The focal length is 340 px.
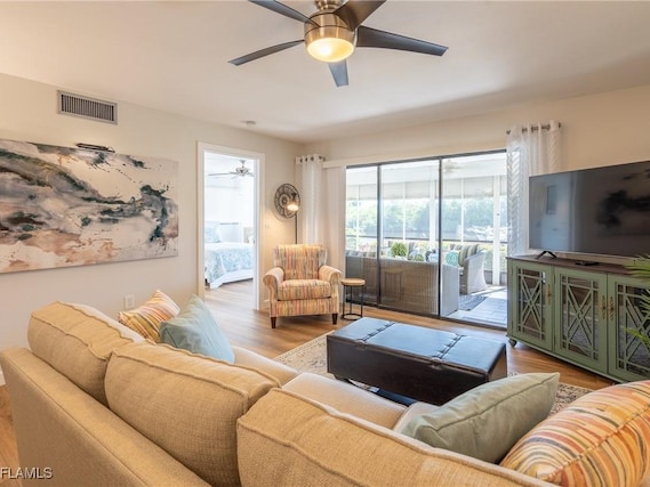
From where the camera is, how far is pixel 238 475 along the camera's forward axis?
2.41ft

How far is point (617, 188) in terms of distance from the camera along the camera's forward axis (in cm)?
262

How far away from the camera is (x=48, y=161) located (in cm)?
294

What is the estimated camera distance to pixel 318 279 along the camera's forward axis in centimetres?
442

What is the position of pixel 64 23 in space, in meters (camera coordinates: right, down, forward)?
(-1.55, -1.32, 2.10)

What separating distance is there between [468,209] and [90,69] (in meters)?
4.05

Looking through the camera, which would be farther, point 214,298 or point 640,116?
point 214,298

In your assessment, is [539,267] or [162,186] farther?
[162,186]

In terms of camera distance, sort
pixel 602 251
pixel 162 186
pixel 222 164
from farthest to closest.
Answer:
pixel 222 164 > pixel 162 186 > pixel 602 251

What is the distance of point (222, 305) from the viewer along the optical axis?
514 centimetres

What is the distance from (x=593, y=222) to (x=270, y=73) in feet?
9.77

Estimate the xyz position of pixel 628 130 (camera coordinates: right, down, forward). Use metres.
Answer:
(2.79, -1.04, 2.99)

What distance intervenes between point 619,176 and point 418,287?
2.47 meters

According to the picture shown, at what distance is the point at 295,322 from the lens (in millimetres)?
4259

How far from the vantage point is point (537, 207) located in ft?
10.8

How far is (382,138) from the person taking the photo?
4.64 m

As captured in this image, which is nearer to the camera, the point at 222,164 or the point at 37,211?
the point at 37,211

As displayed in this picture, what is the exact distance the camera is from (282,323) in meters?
4.23

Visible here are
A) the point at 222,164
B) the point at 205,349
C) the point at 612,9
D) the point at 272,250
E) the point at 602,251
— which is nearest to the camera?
the point at 205,349

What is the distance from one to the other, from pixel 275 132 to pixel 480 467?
467cm

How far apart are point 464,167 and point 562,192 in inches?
52.9

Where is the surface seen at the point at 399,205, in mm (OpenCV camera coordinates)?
(1047, -529, 4700)

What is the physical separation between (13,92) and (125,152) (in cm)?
86
